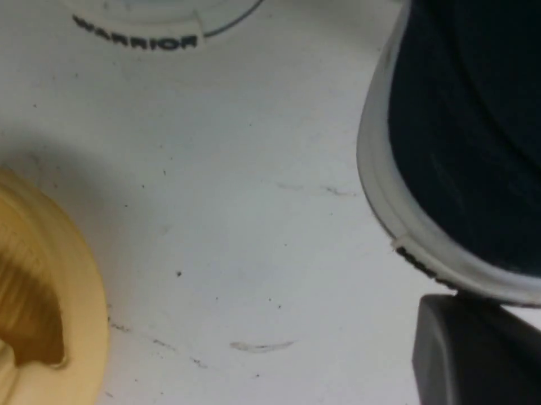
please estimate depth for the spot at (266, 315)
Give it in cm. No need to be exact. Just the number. 21
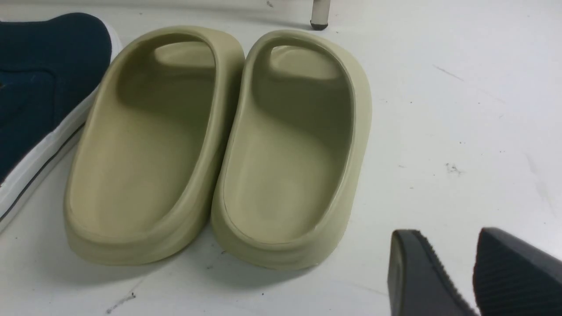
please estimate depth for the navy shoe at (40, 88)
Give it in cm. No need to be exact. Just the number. 29
